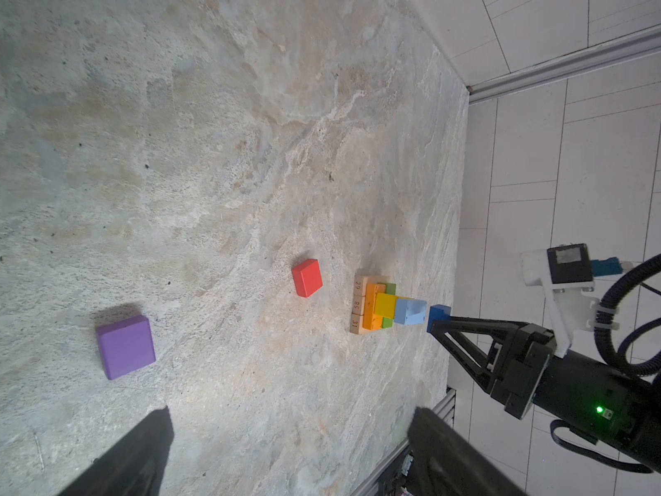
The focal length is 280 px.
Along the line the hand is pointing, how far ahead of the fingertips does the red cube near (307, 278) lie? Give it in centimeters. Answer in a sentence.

The gripper's remaining advance to be level with the red cube near (307, 278) is 19.9 centimeters.

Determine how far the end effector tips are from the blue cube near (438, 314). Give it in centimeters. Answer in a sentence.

The distance separating the blue cube near (438, 314) from the fingertips is 29.1 centimeters.

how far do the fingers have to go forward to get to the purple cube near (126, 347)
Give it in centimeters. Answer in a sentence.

For the fingertips to be even with the purple cube near (126, 347), the arm must advance 7.9 centimeters.

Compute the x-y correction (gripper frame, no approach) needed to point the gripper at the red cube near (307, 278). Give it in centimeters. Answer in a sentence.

The in-plane displacement from the gripper axis to the red cube near (307, 278) amounts to 2.1 centimeters to the right and 6.0 centimeters down.

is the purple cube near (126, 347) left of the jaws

yes

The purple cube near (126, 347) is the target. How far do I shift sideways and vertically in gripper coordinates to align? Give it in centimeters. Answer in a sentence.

Aligning the claw with the purple cube near (126, 347) in the end effector's frame takes 10.6 centimeters to the left and 3.9 centimeters down.

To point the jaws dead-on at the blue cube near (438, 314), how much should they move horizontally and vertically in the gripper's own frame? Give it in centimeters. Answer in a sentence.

In the end effector's frame, pointing the fingers straight at the blue cube near (438, 314) calls for a shift of 17.8 centimeters to the right and 10.9 centimeters down.

